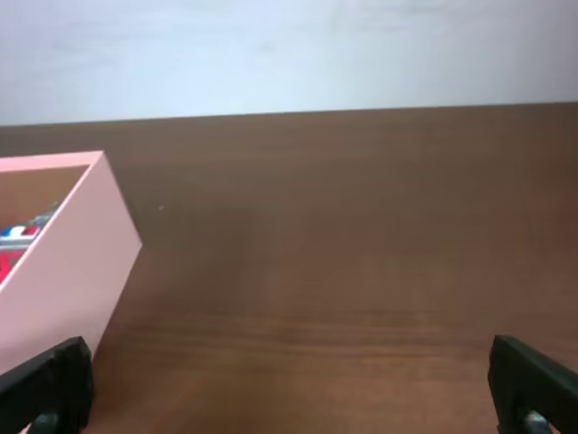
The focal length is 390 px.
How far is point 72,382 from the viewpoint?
0.281 feet

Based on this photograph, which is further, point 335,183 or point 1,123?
point 1,123

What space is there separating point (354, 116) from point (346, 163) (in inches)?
5.13

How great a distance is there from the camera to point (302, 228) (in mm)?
377

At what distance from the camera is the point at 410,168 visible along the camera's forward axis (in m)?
0.45

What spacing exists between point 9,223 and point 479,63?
0.58 meters

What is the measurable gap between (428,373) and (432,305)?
5.7 centimetres

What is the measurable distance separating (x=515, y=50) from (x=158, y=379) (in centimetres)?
56.6

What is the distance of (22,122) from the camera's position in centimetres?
64.7

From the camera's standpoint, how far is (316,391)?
0.25 m

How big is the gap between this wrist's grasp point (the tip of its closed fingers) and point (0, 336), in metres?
0.18

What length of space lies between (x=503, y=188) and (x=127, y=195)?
16.14 inches

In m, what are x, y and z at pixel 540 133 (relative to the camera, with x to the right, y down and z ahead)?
(0.312, -0.104, 0.488)

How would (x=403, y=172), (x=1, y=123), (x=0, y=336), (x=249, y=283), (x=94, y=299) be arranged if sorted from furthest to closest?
(x=1, y=123) → (x=403, y=172) → (x=249, y=283) → (x=94, y=299) → (x=0, y=336)

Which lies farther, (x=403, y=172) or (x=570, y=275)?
(x=403, y=172)

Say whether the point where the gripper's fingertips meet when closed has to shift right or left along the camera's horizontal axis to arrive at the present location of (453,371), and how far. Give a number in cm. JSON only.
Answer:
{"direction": "right", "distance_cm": 10.8}

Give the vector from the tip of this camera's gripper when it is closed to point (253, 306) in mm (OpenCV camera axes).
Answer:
(-26, 36, 211)

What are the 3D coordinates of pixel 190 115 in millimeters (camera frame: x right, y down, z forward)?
(-155, -161, 612)

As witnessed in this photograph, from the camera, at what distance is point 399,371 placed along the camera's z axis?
0.26 meters

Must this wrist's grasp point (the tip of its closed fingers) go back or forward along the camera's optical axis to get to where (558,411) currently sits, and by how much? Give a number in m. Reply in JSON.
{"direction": "back", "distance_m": 0.023}

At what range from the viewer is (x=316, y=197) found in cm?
41.7

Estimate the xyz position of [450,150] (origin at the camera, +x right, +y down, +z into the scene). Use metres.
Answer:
(0.194, -0.080, 0.470)

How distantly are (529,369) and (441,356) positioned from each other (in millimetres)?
200

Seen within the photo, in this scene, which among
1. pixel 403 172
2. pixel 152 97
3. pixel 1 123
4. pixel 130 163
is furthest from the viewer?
pixel 1 123

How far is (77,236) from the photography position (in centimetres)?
27.1

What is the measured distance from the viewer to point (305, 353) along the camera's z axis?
0.27m

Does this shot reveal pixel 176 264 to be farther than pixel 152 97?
No
